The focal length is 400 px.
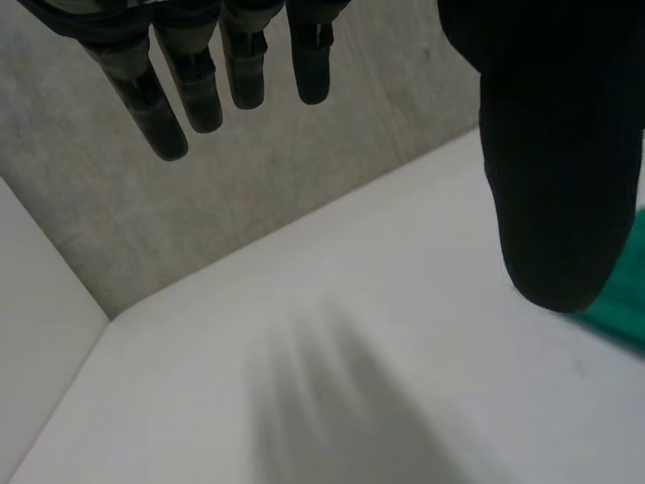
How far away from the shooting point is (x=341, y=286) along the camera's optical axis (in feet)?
1.337

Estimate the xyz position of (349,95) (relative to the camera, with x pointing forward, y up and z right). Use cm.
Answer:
(64.3, 24.5, 4.2)

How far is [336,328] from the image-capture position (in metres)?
0.346

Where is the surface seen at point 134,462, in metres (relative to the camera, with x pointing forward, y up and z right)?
(0.298, -0.165, -0.143)

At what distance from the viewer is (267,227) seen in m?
0.672

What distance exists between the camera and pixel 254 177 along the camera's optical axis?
25.44 inches

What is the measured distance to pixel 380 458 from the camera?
0.712 ft

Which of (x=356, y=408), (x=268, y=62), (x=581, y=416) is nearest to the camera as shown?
(x=581, y=416)

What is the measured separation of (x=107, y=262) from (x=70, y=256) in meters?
0.054

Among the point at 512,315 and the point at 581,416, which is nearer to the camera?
the point at 581,416

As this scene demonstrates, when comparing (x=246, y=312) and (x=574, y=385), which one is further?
(x=246, y=312)

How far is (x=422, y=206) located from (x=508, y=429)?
0.338m

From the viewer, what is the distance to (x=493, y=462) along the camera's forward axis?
7.51 inches

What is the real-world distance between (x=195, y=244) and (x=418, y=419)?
1.684ft

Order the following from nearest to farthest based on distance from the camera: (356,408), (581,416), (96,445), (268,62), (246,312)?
(581,416), (356,408), (96,445), (246,312), (268,62)

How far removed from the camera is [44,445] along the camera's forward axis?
37.2 centimetres

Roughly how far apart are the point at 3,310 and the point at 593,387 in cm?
55.0

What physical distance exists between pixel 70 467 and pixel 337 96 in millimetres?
578

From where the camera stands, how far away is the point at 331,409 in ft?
0.867

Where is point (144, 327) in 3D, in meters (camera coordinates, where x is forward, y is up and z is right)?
(0.537, -0.112, -0.244)

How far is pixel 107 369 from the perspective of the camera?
0.465 meters

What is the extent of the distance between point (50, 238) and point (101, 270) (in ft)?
0.281
